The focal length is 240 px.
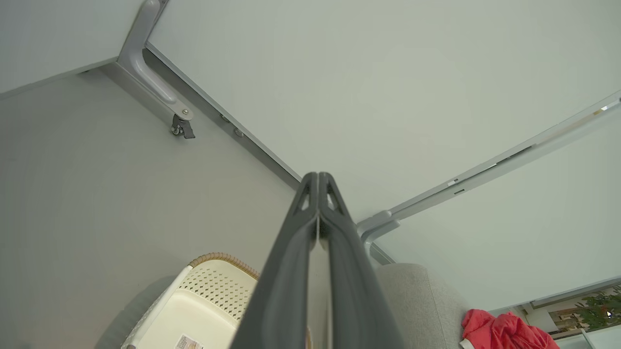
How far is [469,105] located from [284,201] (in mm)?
635

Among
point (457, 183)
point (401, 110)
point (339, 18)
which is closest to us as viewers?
point (339, 18)

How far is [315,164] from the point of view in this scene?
81.5 centimetres

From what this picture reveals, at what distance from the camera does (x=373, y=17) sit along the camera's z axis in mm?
546

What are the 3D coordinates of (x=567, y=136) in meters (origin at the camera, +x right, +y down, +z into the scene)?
(0.746, -0.093, 0.652)

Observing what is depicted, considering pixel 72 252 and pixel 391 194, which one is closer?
pixel 72 252

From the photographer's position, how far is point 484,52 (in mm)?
562

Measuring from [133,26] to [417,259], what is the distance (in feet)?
4.115

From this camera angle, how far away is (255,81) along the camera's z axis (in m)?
0.664

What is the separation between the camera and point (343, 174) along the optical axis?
82.9cm

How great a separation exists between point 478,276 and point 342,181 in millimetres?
859

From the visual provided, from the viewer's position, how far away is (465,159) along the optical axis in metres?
0.745

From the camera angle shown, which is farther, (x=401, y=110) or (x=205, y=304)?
(x=401, y=110)

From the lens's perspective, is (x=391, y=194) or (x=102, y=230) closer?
(x=102, y=230)

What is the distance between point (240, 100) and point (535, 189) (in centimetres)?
101.2

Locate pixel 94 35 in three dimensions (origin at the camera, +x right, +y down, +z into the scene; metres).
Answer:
(-0.399, -0.247, 0.412)

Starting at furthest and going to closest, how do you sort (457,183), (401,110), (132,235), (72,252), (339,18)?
(457,183) > (401,110) > (339,18) > (132,235) > (72,252)

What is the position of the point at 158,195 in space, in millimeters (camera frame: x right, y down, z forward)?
(-344, 61, 530)

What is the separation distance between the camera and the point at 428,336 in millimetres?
497

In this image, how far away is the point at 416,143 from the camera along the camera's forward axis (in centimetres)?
73.0

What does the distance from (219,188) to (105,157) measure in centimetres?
26.3

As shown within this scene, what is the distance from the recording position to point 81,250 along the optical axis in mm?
385

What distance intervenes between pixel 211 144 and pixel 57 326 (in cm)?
51.2
